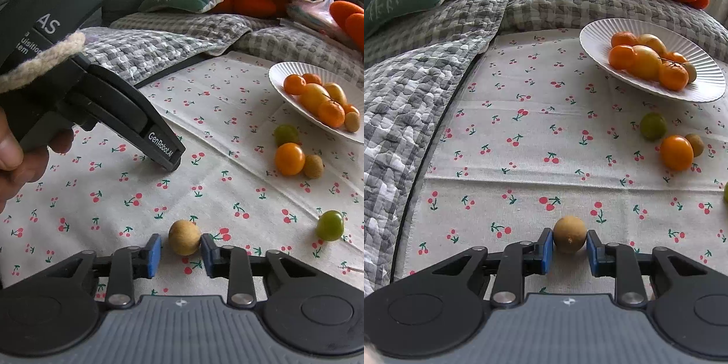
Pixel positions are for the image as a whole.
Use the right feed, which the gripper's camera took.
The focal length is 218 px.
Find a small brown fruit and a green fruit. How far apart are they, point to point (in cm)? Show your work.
Small brown fruit: at (569, 238), depth: about 13.8 cm
Green fruit: at (653, 125), depth: about 20.0 cm
Difference across the image: about 12.5 cm
Depth difference = 20.0 - 13.8 = 6.2 cm
Straight-line distance = sqrt(difference across the image^2 + depth difference^2) = sqrt(12.5^2 + 6.2^2) = 14.0 cm
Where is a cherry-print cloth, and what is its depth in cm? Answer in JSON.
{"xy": [532, 136], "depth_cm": 21.0}
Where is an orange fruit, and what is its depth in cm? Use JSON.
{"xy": [676, 153], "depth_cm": 18.2}
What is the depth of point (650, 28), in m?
0.274
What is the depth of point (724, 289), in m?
0.052
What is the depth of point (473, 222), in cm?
16.9
